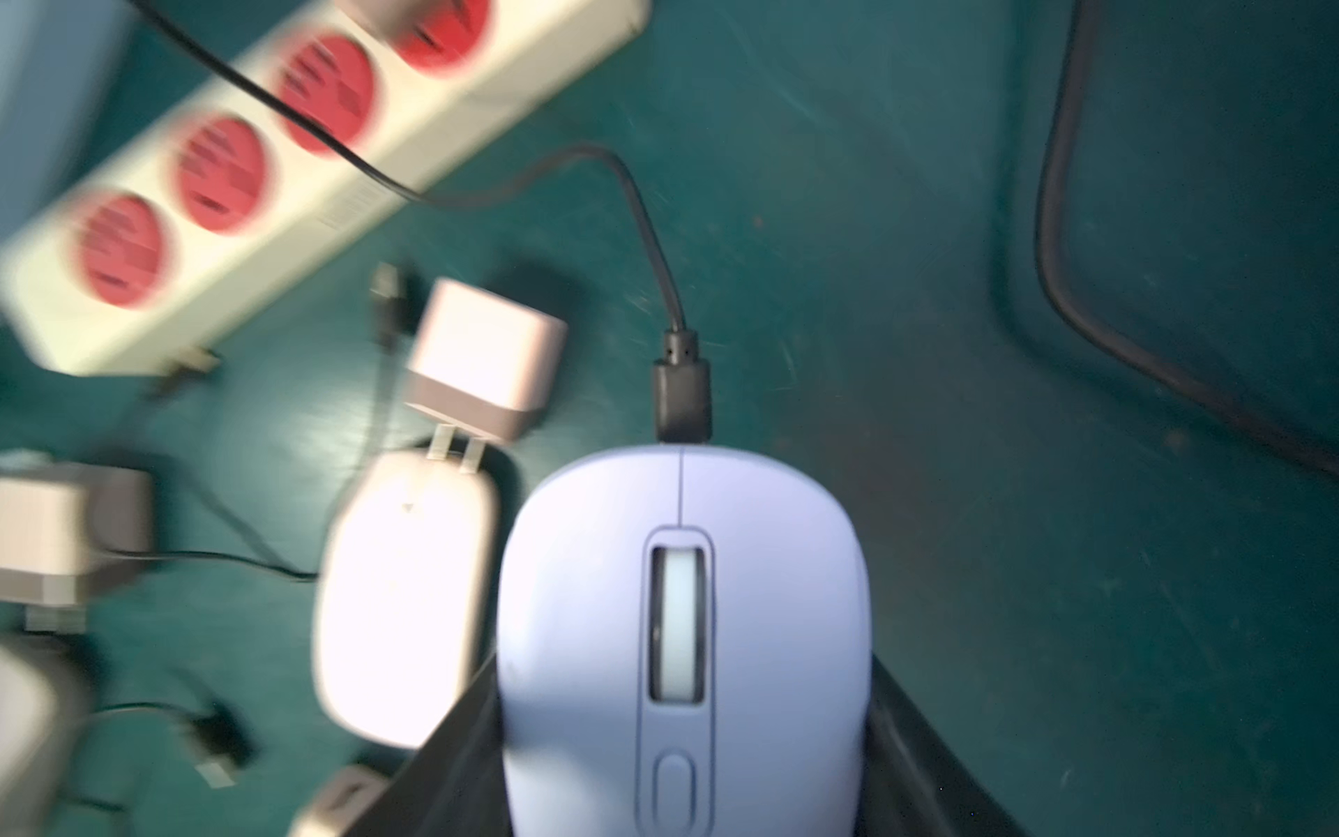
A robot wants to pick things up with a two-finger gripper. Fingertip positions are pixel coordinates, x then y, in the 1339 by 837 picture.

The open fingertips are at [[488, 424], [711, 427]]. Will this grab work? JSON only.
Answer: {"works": false, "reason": "finger_hits_object"}

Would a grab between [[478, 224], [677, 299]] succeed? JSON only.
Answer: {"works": false, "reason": "misses"}

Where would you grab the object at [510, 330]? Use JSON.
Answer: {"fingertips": [[418, 330], [584, 402]]}

